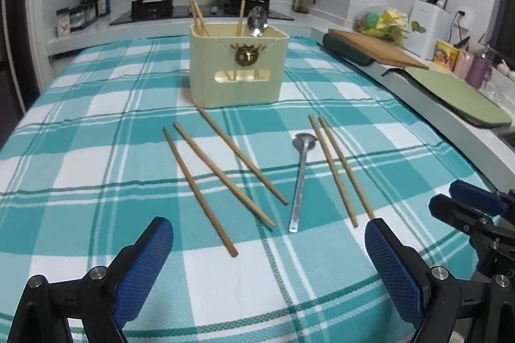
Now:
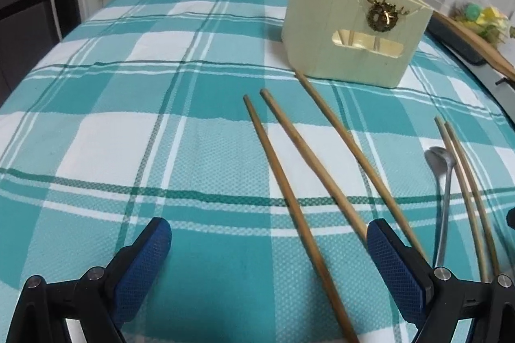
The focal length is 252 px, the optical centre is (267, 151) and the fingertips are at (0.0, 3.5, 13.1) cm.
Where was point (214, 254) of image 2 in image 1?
[148, 208]
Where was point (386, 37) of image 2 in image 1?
[257, 68]
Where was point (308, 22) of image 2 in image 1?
[199, 71]
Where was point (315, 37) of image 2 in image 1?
[205, 80]
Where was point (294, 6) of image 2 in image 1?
[191, 62]
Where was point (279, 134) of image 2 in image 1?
[183, 146]
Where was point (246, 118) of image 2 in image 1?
[163, 140]
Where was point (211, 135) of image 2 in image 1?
[143, 152]
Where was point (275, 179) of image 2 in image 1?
[180, 169]
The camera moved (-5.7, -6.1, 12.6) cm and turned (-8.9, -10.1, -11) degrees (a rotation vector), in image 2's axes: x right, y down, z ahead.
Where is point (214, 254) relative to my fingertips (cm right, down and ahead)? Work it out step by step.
Same point in image 1: (148, 208)
Lens distortion: large, but it has little effect on this depth
With the camera's turn undone = (148, 208) rotated by (8.9, 10.1, 11) degrees = (196, 148)
Disparity in y = 148 - 254 = -106 px
Pixels from centre = 148 - 151 = -3 px
Depth = (focal length * move down - pixels from centre * move ahead) / disparity = (252 * (-6.1) - (-3) * 12.6) / (-106) = (-1537.2 - (-37.8)) / (-106) = -1499.4 / (-106) = 14.1 cm
Right of the camera ~ -3.2 cm
Down from the camera ~ 6.3 cm
From the fingertips = (right, down, depth) - fingertips = (-3.2, 6.3, 14.1) - (0.0, 3.5, 13.1) = (-3.2, 2.8, 1.0) cm
Would closing now pinch that exact spot? no
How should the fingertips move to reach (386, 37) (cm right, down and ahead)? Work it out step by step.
Same point in image 1: (257, 68)
Lens distortion: too large to triangulate
Estimated depth ~ 24.1 cm
Right of the camera ~ 13.5 cm
Down from the camera ~ -12.8 cm
From the fingertips = (right, down, depth) - fingertips = (13.5, -12.8, 24.1) - (0.0, 3.5, 13.1) = (13.5, -16.3, 11.0) cm
Would closing now pinch that exact spot? no
